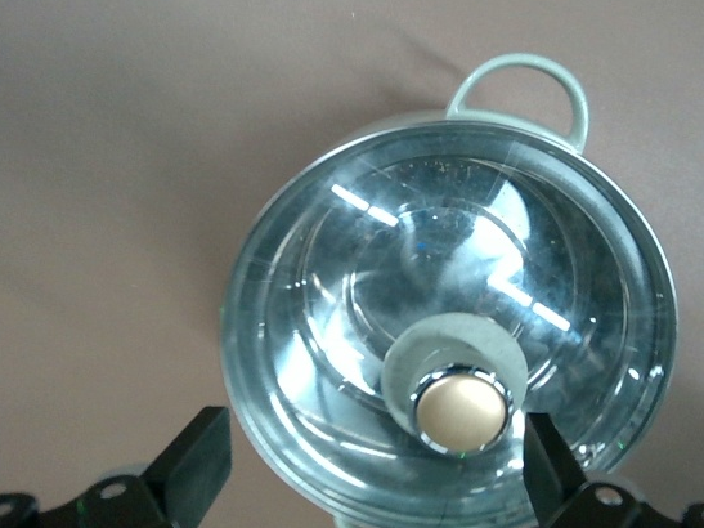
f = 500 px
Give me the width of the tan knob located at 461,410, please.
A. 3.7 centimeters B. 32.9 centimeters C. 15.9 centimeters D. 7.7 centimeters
A
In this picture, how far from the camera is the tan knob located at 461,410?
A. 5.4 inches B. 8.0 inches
B
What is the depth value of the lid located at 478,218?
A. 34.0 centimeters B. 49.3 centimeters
A
